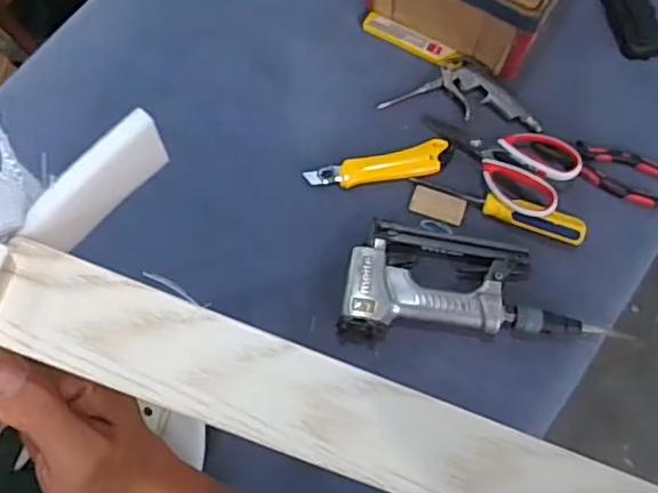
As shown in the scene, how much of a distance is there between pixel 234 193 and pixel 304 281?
14.6cm

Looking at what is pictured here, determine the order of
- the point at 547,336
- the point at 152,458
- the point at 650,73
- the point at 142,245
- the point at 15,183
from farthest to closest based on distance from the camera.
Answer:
the point at 650,73, the point at 142,245, the point at 547,336, the point at 152,458, the point at 15,183

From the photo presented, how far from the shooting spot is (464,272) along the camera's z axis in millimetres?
734

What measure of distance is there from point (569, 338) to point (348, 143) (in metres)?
0.34

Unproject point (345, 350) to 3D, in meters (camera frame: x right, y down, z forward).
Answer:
(0.019, 0.117, 0.715)

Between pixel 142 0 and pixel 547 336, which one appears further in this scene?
pixel 142 0

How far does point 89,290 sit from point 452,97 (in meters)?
0.63

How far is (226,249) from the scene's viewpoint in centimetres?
77.7

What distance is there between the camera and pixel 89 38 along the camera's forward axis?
834mm

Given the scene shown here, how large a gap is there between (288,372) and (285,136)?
58.7 cm

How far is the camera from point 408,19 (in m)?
0.88

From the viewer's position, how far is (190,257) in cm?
77.9

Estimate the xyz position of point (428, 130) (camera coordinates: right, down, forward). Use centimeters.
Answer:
(12.4, -14.4, 79.1)

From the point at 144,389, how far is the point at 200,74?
25.46 inches

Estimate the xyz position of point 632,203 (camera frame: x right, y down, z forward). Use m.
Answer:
(0.360, -0.051, 0.758)

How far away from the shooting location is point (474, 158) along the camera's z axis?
0.77 meters

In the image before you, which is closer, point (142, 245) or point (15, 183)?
point (15, 183)

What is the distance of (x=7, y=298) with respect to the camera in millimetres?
245

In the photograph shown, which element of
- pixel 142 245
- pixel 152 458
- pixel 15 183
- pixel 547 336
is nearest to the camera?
pixel 15 183

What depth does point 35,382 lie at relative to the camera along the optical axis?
10.43 inches

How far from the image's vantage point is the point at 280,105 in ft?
2.63

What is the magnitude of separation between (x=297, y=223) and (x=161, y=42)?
30.0 cm
